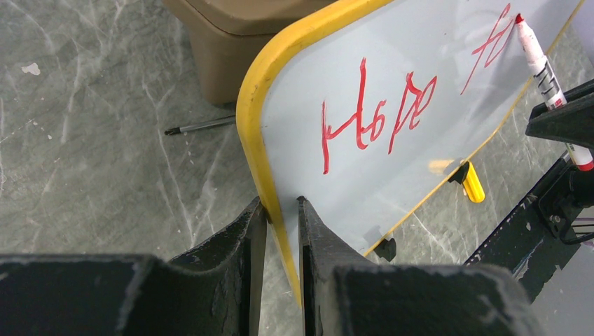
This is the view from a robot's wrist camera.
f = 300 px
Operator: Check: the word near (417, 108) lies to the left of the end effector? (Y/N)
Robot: N
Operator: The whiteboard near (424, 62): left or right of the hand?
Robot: Right
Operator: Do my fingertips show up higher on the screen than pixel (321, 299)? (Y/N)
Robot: Y
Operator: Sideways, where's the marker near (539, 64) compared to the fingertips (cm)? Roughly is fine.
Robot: Right: 16 cm
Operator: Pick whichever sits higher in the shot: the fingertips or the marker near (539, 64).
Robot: The marker near (539, 64)
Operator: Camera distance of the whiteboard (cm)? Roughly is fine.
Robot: 14 cm
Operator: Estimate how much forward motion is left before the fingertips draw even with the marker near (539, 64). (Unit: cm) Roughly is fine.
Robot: 10 cm
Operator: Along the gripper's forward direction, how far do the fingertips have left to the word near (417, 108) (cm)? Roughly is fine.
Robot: 5 cm
